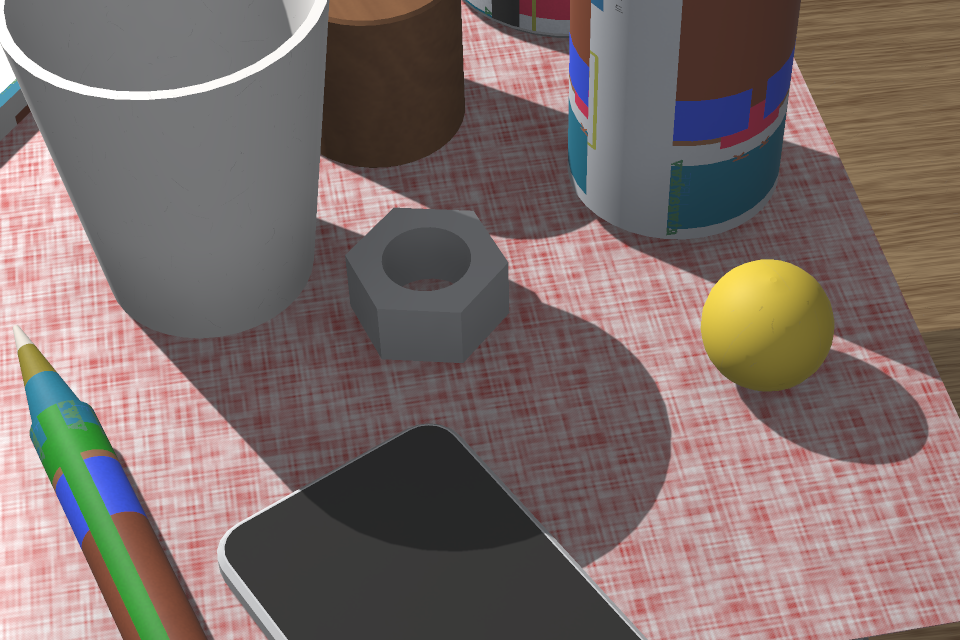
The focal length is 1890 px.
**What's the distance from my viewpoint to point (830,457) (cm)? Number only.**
48.6

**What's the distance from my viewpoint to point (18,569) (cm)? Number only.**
46.9

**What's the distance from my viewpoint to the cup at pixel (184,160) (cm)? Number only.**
45.9

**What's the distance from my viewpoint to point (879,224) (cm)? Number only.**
156.4

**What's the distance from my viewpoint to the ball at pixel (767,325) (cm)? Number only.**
47.7

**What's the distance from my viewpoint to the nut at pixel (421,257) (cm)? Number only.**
52.6

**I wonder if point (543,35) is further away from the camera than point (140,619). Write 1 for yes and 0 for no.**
1

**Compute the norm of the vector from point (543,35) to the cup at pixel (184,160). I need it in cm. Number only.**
17.9

